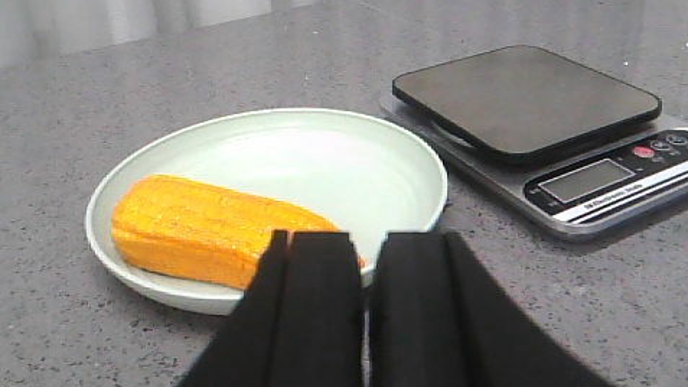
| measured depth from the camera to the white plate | 445 mm. |
